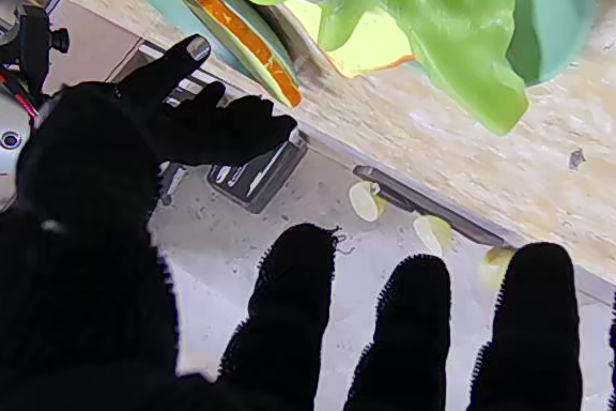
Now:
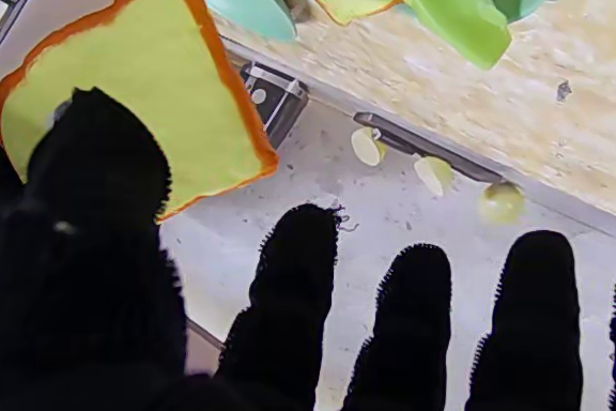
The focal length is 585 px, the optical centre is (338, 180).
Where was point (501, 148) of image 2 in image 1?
[504, 211]
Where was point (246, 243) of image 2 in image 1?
[234, 294]
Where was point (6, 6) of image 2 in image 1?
hidden
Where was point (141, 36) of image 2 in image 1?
moved
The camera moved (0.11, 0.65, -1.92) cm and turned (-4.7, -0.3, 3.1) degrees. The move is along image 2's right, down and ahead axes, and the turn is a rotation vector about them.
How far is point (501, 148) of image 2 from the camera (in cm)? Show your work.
Same point in image 1: (504, 211)
Lens distortion: small
Without the rotation = (504, 211) rotated by (4.7, 0.3, -3.1) degrees = (507, 154)
Disparity in x = 507 - 501 = 6 px, too small to triangulate
Depth ~ 51.0 cm
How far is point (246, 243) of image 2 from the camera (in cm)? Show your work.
Same point in image 1: (234, 294)
Lens distortion: small
Without the rotation = (234, 294) rotated by (4.7, 0.3, -3.1) degrees = (243, 250)
Disparity in y = 250 - 243 = 7 px, too small to triangulate
Depth ~ 69.0 cm
